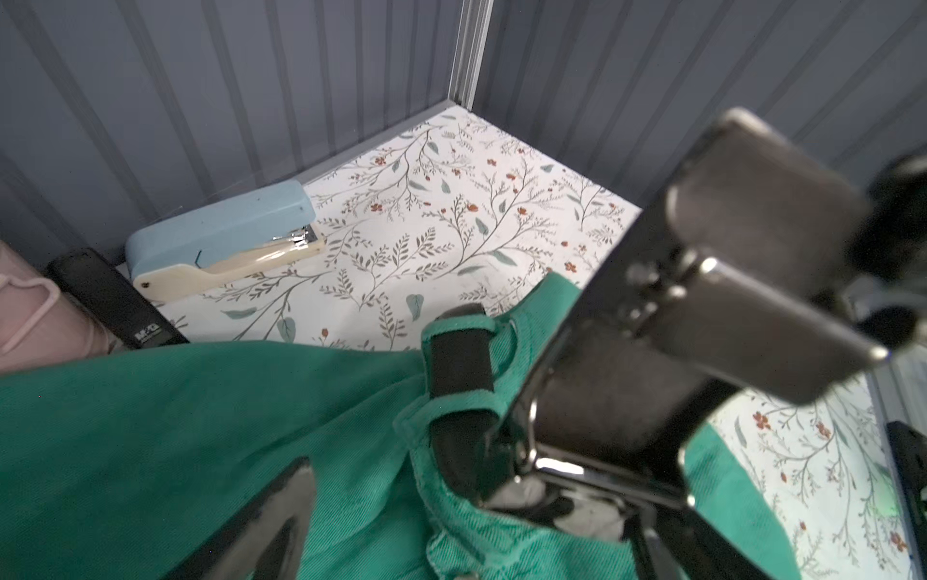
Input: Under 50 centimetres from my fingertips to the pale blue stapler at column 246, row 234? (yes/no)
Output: yes
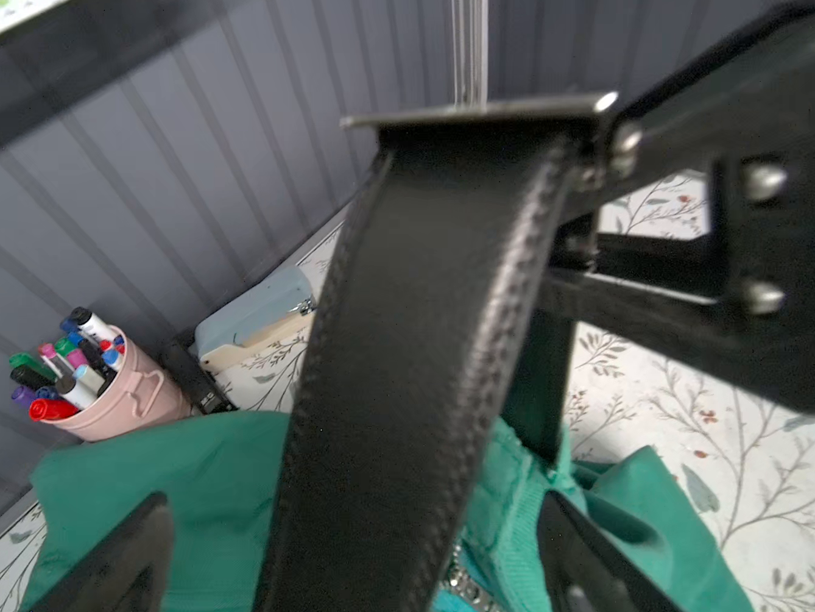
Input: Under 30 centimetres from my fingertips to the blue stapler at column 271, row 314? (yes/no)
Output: no
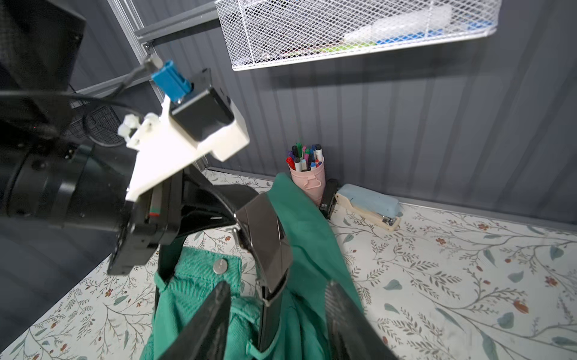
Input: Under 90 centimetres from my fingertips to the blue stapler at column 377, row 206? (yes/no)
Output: yes
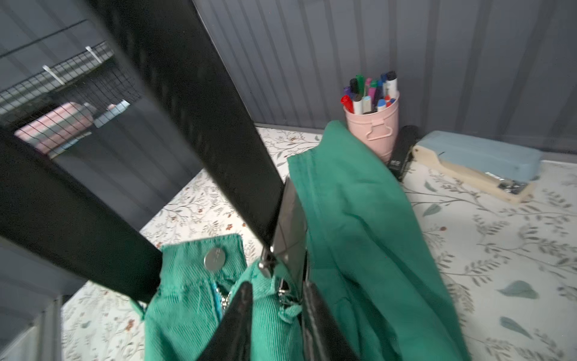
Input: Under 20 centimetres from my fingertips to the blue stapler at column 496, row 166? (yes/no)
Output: no
